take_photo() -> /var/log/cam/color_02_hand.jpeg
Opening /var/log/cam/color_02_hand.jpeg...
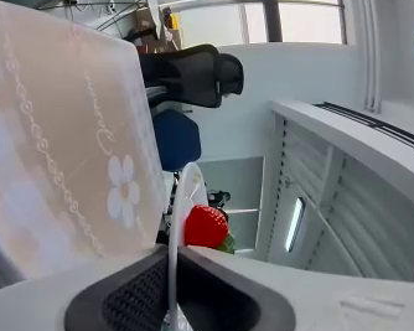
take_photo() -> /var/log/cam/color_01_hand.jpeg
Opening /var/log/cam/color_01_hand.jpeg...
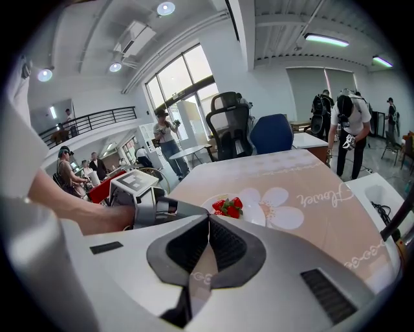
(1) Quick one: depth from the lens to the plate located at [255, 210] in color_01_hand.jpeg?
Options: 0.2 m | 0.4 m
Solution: 0.2 m
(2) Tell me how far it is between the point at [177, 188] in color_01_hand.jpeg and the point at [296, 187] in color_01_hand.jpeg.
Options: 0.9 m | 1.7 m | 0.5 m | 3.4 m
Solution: 0.5 m
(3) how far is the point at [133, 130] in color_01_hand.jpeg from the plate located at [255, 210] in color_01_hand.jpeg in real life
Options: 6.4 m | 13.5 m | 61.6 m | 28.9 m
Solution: 6.4 m
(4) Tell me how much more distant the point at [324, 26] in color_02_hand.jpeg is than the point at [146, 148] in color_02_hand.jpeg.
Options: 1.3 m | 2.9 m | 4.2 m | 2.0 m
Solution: 2.9 m
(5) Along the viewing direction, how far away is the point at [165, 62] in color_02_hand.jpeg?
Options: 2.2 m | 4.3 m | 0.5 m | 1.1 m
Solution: 1.1 m
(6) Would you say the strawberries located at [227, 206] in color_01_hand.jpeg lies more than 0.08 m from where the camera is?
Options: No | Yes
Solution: Yes
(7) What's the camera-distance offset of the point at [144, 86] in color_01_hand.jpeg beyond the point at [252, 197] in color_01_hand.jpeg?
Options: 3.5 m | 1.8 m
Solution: 3.5 m
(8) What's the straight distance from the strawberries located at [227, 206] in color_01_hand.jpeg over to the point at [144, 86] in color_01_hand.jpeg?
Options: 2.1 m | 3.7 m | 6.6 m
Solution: 6.6 m
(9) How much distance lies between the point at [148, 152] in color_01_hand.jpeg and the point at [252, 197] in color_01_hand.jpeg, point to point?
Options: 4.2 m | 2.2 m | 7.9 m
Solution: 4.2 m
